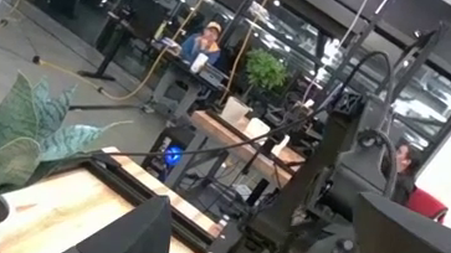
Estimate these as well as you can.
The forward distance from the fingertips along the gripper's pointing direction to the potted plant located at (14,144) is 233 millimetres.
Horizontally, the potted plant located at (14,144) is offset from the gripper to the left.
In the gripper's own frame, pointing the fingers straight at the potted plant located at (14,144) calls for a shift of 195 millimetres to the left and 67 millimetres down.
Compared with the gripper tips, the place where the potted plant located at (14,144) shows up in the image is higher.
